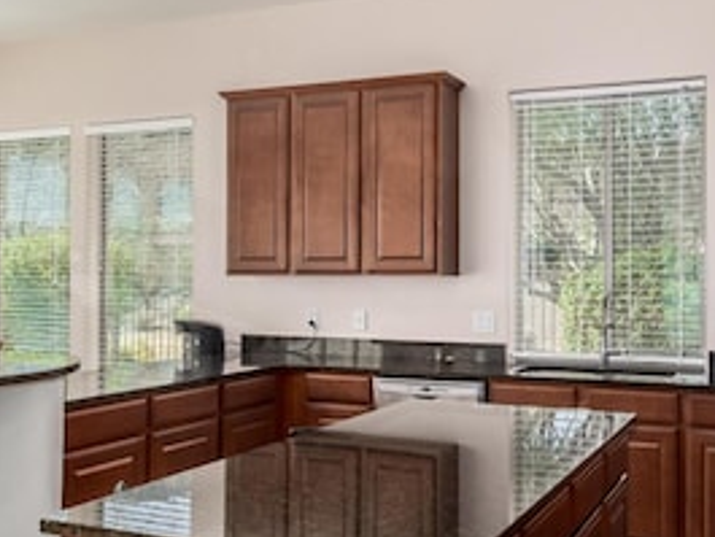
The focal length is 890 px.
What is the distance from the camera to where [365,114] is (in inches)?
189

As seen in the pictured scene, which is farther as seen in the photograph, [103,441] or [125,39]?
[125,39]

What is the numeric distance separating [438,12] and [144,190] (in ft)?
7.47

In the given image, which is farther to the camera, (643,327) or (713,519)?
(643,327)

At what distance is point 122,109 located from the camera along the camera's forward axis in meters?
5.98

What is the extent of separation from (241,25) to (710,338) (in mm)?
3329

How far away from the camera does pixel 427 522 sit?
5.51ft

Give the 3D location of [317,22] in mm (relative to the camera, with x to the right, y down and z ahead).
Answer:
(-240, -1480, 5355)

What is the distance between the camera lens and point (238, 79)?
5.59 metres

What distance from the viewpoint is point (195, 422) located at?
4213 millimetres

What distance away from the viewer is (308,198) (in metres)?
4.96

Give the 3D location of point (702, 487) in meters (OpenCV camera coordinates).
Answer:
(1.53, 0.96, 3.90)

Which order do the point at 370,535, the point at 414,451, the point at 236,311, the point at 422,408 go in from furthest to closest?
the point at 236,311, the point at 422,408, the point at 414,451, the point at 370,535

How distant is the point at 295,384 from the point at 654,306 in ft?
6.35

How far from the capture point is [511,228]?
4.83m

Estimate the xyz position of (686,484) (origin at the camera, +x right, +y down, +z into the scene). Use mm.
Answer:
(1466, 958, 3930)

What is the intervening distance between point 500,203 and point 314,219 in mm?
1029

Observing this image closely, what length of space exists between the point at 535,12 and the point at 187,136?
236cm

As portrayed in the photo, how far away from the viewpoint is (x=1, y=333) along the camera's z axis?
646 cm

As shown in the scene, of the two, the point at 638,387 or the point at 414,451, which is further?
the point at 638,387

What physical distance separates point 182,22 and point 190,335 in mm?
2034

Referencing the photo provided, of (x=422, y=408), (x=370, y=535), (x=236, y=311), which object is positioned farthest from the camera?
(x=236, y=311)

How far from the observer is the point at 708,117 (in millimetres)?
4382
